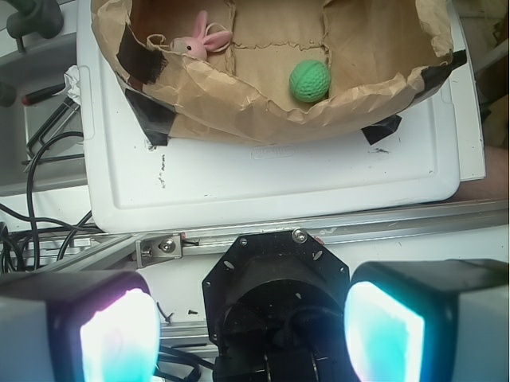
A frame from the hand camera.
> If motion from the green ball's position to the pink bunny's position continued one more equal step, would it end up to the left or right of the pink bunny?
left
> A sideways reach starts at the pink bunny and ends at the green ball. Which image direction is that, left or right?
right
